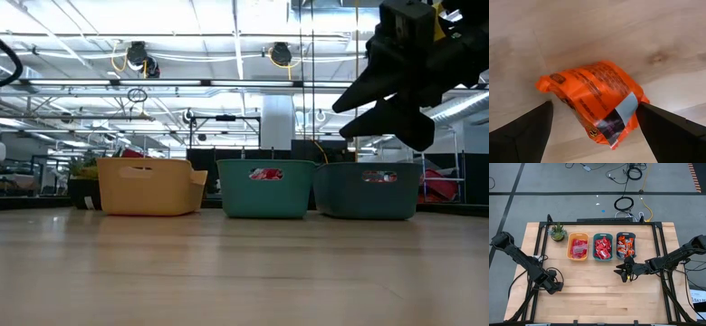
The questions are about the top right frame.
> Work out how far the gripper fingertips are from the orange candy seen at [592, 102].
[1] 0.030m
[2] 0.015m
[1]
